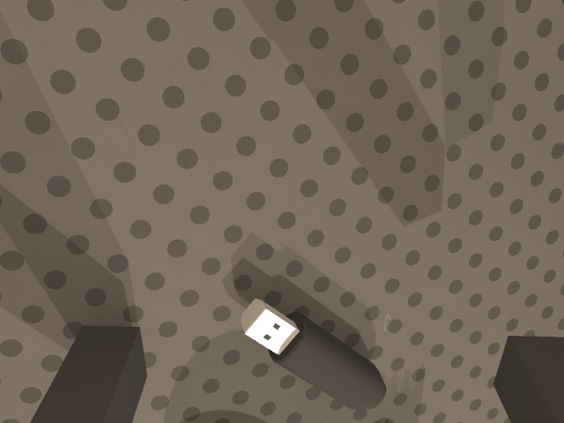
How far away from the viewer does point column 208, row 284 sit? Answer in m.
Approximately 0.123 m.
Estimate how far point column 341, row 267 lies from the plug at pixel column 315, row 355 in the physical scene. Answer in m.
Around 0.024 m, point to point.
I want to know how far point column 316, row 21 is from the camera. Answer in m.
That's 0.110 m.
